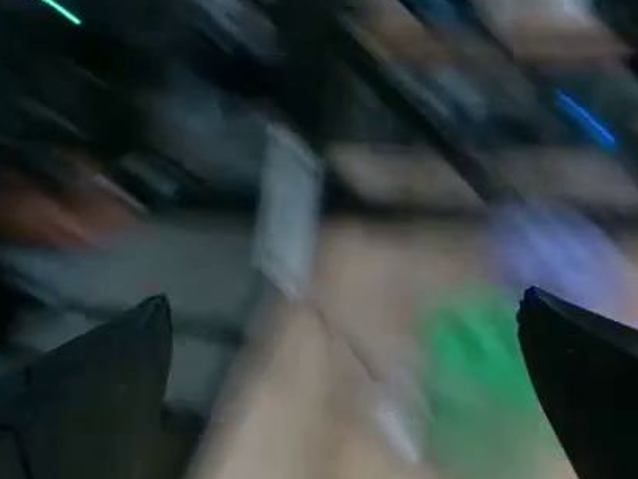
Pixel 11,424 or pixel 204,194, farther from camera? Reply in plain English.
Pixel 204,194 sits farther back.
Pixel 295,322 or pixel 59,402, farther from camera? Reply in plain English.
Pixel 295,322 sits farther back.
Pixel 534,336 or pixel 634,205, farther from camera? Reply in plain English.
Pixel 634,205 sits farther back.
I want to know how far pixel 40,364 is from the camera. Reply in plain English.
About 7.4 centimeters from the camera.
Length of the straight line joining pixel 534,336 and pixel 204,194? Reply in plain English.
Looks like 56.7 centimeters.
